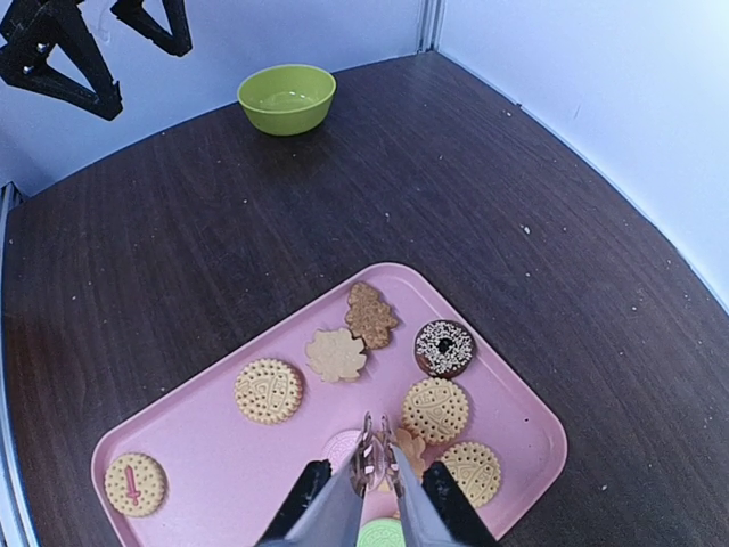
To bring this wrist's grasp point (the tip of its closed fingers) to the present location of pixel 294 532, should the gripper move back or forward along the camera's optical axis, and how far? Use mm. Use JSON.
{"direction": "back", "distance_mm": 33}

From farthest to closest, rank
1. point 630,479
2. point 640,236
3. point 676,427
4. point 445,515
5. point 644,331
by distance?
1. point 640,236
2. point 644,331
3. point 676,427
4. point 630,479
5. point 445,515

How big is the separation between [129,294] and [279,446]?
7.60 inches

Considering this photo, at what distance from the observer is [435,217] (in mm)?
368

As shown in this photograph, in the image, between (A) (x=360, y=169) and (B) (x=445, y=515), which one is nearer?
(B) (x=445, y=515)

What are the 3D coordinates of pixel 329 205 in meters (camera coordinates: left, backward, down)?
(0.039, -0.368, -0.062)

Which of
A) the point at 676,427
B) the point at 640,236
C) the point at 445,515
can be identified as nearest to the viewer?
the point at 445,515

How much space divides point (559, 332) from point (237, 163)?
366 mm

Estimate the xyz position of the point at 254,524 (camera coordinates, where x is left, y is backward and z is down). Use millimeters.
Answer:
(77, -210, 168)

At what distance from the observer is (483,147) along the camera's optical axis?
1.431 feet

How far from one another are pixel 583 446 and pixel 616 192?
1.066 ft

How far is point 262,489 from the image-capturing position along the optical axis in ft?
0.74

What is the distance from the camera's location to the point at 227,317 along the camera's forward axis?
11.73 inches

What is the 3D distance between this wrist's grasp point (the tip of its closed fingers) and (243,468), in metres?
0.18

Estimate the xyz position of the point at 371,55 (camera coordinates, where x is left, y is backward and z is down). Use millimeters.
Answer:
(-3, -586, -364)

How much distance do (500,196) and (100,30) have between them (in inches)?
20.19

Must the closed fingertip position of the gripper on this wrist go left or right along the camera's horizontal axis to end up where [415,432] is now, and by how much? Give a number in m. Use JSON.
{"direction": "right", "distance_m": 0.029}

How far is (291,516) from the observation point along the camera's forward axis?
65 millimetres

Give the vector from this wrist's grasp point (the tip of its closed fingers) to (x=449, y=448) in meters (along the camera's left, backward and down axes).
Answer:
(-0.053, -0.152, 0.068)

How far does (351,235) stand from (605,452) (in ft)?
0.95

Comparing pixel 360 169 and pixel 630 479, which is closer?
pixel 630 479

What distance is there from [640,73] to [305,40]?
46.3 centimetres

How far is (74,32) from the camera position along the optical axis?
0.13m

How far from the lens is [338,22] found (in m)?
0.51

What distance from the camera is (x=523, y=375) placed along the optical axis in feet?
0.93

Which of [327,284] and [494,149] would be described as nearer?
[327,284]

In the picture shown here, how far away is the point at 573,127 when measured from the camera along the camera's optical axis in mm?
466
